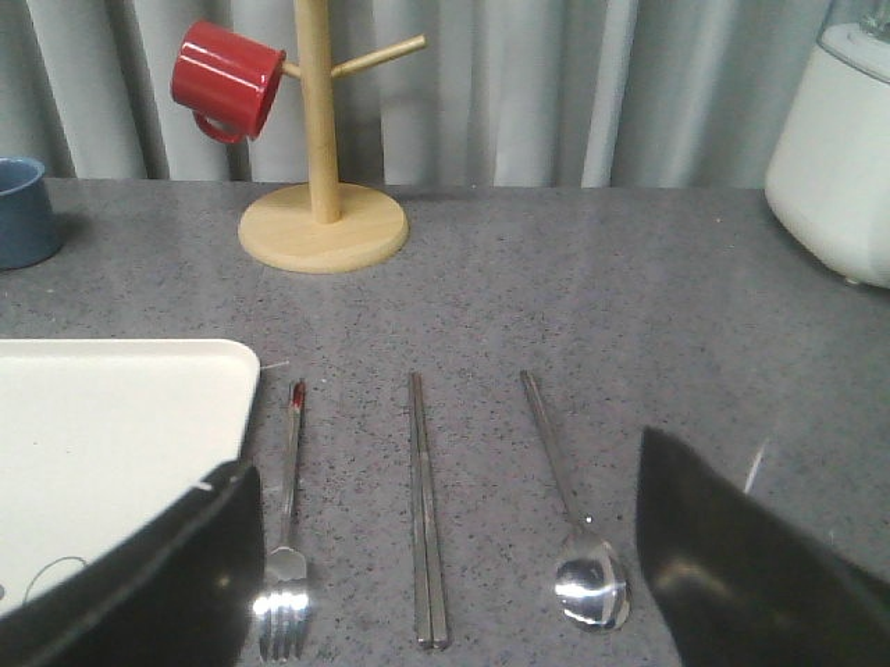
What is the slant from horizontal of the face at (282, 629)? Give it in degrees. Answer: 3
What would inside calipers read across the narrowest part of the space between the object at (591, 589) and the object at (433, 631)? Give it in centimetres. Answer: 5.5
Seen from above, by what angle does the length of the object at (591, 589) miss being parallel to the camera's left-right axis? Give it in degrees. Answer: 87
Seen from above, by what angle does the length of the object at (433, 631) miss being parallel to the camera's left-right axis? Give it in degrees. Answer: 85
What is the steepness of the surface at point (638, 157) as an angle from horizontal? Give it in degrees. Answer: 86
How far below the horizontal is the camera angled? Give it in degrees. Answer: 38
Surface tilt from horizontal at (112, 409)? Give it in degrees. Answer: 0
